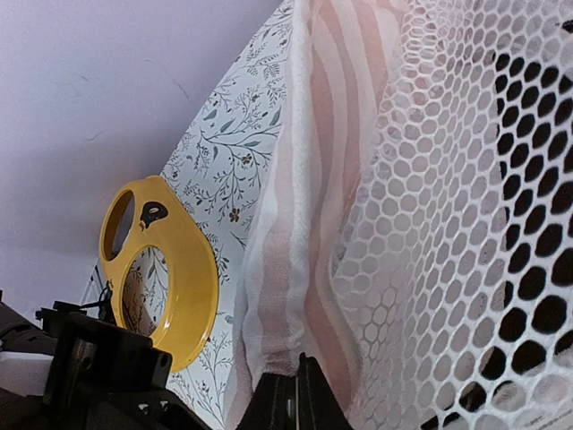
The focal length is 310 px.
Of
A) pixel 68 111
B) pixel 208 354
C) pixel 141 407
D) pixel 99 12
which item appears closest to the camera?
pixel 141 407

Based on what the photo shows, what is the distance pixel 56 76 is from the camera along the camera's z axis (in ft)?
1.226

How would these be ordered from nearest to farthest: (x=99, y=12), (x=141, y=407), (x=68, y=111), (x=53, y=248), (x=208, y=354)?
(x=141, y=407), (x=208, y=354), (x=99, y=12), (x=68, y=111), (x=53, y=248)

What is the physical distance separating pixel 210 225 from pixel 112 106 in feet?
1.024

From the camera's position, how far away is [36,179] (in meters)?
0.421

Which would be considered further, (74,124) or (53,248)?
(53,248)

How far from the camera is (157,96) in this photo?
516 mm

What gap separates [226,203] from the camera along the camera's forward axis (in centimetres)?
38.2

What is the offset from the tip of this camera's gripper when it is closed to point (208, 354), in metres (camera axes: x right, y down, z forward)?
(-0.093, 0.110, 0.226)

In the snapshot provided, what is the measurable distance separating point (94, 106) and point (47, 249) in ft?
0.992

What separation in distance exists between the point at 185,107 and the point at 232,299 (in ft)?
1.364

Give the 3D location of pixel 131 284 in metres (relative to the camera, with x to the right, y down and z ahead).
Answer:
(-0.263, 0.119, 0.459)

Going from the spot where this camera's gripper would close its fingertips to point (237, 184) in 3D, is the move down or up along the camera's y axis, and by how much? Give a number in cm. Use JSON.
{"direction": "up", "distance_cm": 8.9}

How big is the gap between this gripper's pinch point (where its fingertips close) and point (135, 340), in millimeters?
87

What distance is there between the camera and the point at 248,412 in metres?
0.062

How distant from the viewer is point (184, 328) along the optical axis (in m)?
0.319

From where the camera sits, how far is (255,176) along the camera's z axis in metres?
0.367

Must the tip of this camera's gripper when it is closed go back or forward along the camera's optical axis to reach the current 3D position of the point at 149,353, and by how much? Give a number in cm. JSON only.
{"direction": "forward", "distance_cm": 4.5}

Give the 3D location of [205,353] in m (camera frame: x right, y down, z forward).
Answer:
(-0.096, 0.163, 0.322)

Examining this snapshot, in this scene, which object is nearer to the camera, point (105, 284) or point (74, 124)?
point (74, 124)

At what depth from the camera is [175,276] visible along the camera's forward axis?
0.330 metres

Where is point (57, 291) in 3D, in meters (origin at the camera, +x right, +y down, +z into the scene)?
(-0.511, 0.173, 0.531)

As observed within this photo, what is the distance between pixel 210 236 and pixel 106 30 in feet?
1.316

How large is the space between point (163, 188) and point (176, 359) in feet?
0.892

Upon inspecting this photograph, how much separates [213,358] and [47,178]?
43.8 centimetres

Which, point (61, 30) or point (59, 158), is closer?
point (61, 30)

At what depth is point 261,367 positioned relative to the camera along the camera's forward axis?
84 millimetres
